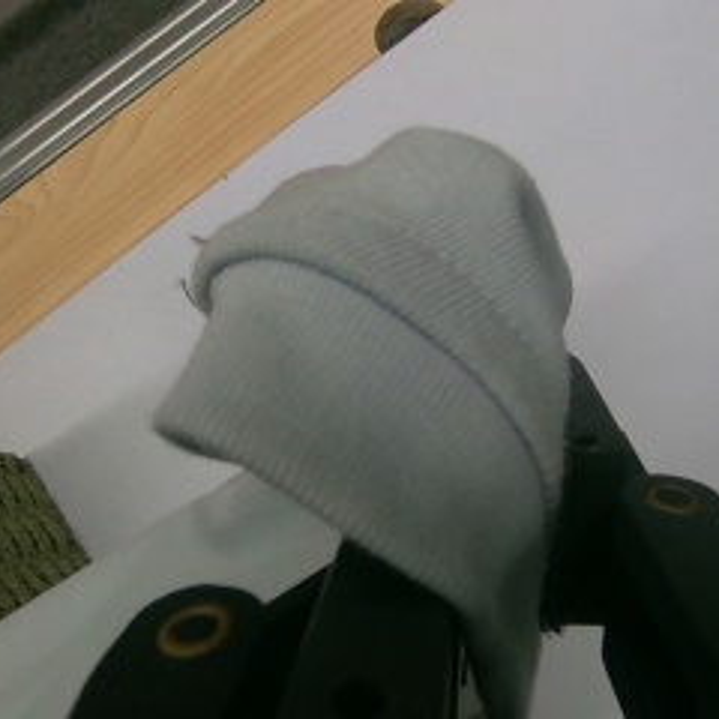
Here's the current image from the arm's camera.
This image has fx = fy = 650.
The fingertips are 21.1 centimeters off the table.
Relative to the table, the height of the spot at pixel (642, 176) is 0.0 centimeters.
